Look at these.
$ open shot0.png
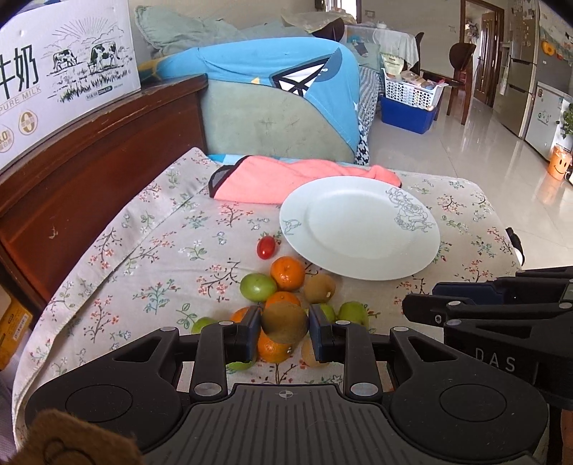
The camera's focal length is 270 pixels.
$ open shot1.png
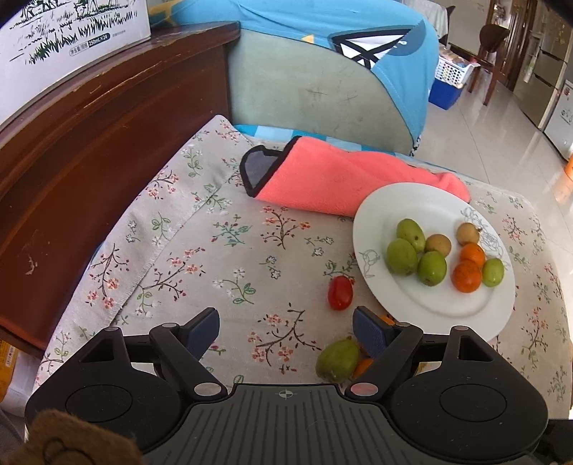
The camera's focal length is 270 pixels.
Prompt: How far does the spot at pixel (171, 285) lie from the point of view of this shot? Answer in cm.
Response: 22.6

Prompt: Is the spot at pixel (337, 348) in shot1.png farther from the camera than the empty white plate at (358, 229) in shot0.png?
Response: No

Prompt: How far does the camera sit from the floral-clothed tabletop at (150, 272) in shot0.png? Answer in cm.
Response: 28.5

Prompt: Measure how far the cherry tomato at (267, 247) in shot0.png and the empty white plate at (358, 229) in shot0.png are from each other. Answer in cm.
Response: 11.6

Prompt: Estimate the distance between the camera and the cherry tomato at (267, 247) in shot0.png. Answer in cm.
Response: 28.8

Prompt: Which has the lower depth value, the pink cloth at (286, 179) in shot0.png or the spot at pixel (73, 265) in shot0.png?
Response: spot at pixel (73, 265) in shot0.png

